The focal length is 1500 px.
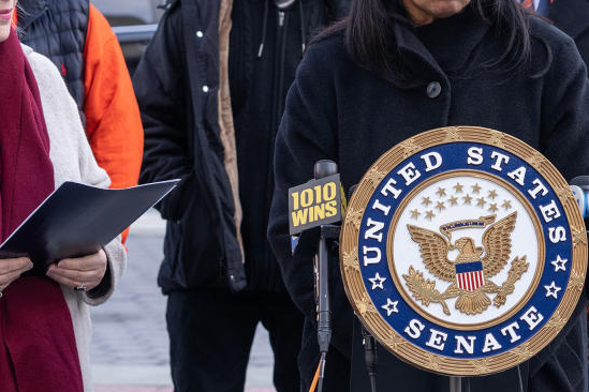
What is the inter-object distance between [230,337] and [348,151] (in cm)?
175

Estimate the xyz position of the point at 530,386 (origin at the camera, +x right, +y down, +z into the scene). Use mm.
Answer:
(442, 356, 2807)

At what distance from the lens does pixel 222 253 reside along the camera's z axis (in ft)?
14.0

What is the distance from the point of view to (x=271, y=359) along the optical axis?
700 centimetres

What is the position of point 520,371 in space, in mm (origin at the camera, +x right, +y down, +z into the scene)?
(411, 319, 2722)

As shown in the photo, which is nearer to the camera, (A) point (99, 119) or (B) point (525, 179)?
(B) point (525, 179)

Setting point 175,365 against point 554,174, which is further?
point 175,365

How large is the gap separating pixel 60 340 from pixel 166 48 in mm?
1569

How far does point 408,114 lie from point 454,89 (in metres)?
0.10

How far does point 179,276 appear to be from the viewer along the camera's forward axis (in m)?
4.40

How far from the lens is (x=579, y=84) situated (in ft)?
9.32

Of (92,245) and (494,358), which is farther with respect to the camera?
(92,245)

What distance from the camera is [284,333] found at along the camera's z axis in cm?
441

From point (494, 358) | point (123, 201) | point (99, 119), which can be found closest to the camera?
point (494, 358)

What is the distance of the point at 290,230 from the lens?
2.73m

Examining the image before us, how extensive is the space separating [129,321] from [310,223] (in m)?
5.49

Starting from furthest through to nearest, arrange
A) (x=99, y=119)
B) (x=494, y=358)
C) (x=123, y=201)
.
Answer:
(x=99, y=119) > (x=123, y=201) > (x=494, y=358)

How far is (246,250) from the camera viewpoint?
171 inches

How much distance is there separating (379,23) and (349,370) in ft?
2.19

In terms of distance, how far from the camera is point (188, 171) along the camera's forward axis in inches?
176

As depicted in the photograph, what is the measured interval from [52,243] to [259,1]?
1.63 m

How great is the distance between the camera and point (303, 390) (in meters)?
2.94

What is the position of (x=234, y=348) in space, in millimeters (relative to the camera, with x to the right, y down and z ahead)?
(-180, 457, 4488)
